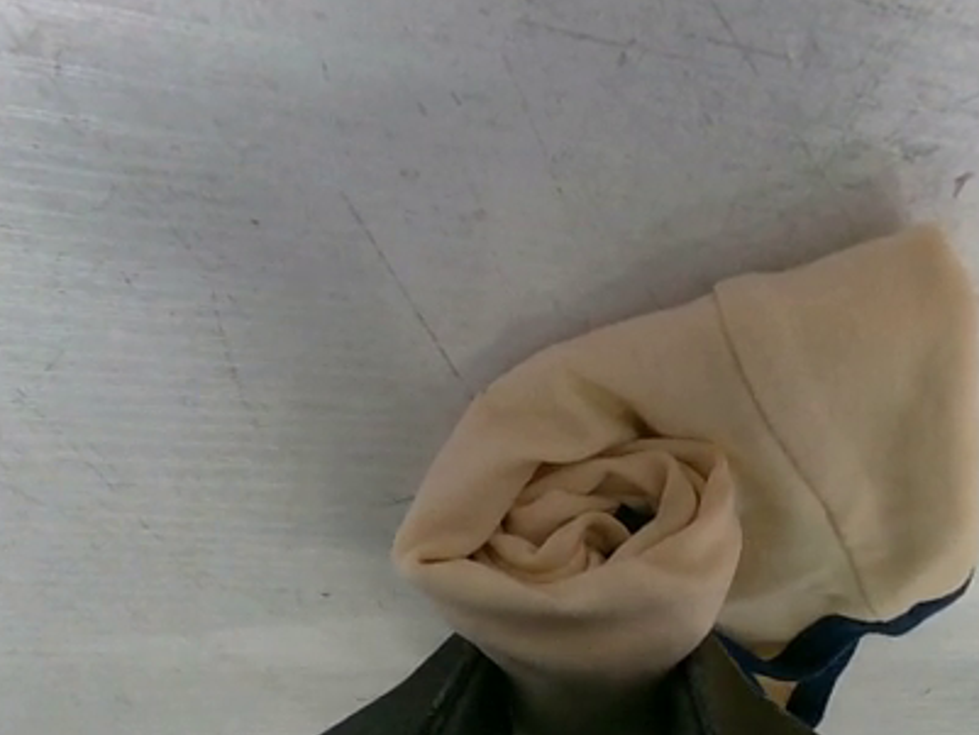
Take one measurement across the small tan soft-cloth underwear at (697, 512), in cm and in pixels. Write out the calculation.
True size ≈ 7.7 cm
Edge pixels: (516, 691), (956, 258)
Size in the image = sqrt((956 - 516)^2 + (691 - 258)^2) = 617 px
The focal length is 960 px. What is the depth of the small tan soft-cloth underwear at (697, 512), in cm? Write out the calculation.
Depth = focal length * true size / size in the image = 960 * 7.7 / 617 = 12.0 cm
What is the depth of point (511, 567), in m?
0.122
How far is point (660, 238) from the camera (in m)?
0.106
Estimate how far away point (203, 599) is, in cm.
14.5
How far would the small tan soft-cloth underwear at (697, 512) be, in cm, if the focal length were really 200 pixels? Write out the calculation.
Depth = focal length * true size / size in the image = 200 * 7.7 / 617 = 2.5 cm
